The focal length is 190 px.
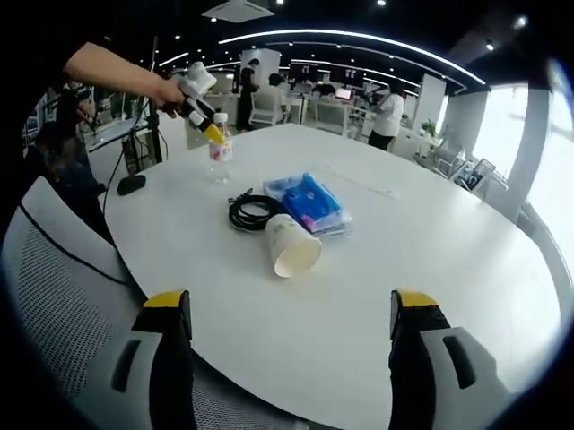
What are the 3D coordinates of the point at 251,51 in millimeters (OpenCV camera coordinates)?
(-1109, -4633, 3947)

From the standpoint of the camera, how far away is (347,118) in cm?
210.5

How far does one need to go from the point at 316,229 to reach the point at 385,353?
0.791ft

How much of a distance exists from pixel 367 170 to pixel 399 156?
257.7cm

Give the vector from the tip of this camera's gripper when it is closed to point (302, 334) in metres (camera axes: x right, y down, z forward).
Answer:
(0.005, 0.099, 0.072)

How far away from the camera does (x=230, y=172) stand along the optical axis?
524 mm

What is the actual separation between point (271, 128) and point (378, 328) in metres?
1.05

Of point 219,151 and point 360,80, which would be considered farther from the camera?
point 360,80

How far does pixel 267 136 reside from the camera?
857mm

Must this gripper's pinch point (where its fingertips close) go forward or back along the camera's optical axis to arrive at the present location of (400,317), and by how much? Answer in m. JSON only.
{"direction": "back", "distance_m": 0.056}

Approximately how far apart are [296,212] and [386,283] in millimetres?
213

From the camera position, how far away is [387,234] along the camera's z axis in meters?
0.38

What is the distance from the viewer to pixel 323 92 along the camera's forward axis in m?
2.19

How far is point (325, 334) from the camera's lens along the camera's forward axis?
20.1 cm

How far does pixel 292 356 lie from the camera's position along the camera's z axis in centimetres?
17.4

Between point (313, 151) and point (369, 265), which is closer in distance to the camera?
point (369, 265)

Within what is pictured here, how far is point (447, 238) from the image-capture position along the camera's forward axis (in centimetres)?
37.8

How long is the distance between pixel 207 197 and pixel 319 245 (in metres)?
0.29

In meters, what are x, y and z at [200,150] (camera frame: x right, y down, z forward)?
(-0.346, -0.238, 0.649)

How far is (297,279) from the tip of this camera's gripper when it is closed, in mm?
149

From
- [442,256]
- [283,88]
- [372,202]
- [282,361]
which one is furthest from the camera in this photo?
[283,88]

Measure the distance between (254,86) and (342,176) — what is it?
3204 mm

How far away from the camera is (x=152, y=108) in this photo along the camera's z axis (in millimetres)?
611

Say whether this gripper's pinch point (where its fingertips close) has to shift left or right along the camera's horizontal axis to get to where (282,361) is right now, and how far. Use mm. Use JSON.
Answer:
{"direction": "left", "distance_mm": 19}

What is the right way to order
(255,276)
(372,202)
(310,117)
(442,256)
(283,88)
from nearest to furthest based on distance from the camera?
(255,276)
(442,256)
(372,202)
(310,117)
(283,88)

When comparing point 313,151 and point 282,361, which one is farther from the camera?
point 313,151

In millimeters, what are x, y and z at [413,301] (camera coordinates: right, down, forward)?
(69, 50, 81)
